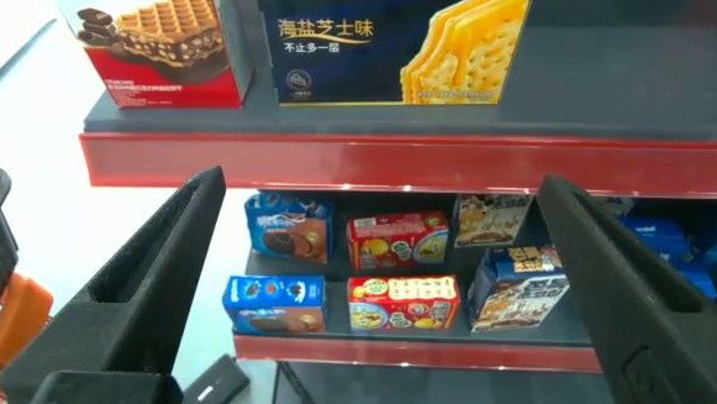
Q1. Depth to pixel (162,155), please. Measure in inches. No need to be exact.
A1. The camera is 11 inches from pixel (162,155).

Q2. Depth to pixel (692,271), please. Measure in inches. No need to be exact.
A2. The camera is 21 inches from pixel (692,271).

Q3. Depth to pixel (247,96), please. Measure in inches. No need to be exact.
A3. The camera is 11 inches from pixel (247,96).

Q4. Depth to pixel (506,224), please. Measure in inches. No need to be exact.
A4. The camera is 24 inches from pixel (506,224).

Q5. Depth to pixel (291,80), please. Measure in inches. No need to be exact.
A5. The camera is 10 inches from pixel (291,80).

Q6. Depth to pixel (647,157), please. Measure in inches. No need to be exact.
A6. The camera is 11 inches from pixel (647,157).

